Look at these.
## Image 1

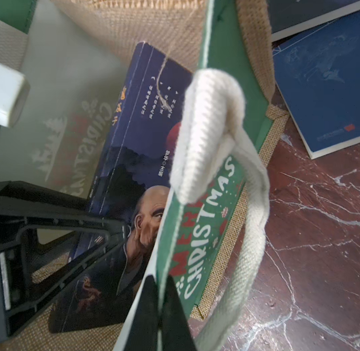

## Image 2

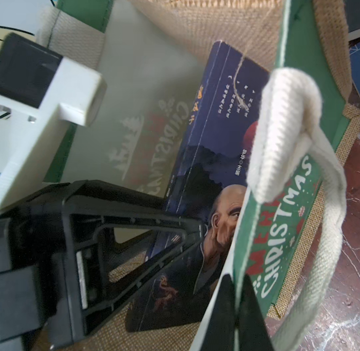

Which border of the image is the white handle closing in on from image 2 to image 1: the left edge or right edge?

left edge

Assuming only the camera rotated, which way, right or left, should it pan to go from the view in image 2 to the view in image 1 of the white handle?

right

